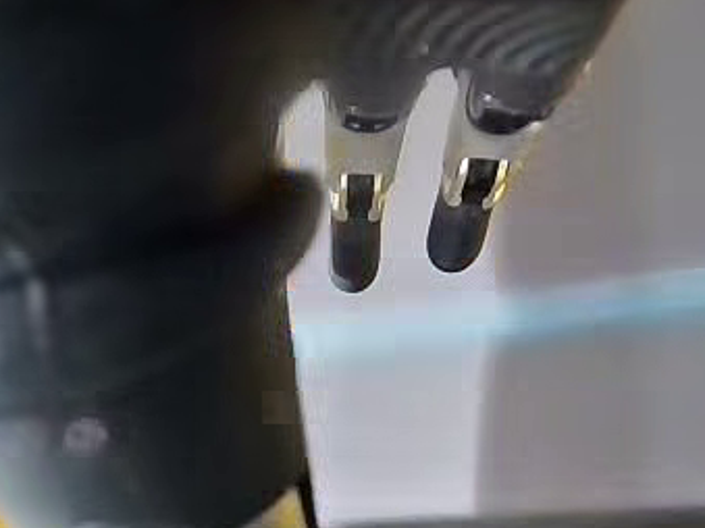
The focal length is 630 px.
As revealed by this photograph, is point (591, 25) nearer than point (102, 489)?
No

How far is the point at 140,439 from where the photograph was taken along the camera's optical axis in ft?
0.20

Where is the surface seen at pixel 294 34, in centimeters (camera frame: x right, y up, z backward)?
(-0.5, 2.0, -6.2)

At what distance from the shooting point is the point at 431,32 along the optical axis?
77 mm

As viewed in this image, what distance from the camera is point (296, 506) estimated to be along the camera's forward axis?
0.08 m

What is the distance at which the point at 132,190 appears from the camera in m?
0.06

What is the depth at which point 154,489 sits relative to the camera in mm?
65

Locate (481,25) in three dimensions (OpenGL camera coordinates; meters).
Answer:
(0.014, 0.026, -0.077)

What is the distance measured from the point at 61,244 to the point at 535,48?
0.06m

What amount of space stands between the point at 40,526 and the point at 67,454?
0.02 metres

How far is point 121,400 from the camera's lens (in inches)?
2.34

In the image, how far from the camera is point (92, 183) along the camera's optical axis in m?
0.06

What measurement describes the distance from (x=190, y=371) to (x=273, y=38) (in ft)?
0.10

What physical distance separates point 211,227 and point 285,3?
20 mm

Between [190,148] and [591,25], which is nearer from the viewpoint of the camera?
[190,148]

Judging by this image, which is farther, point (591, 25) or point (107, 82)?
point (591, 25)

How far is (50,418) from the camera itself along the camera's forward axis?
5.8 cm

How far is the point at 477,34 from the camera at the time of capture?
0.08m

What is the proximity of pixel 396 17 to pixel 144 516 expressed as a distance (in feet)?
0.20

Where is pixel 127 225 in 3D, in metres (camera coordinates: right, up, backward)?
(-0.020, 0.003, -0.058)

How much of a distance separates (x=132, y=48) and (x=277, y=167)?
2.0cm
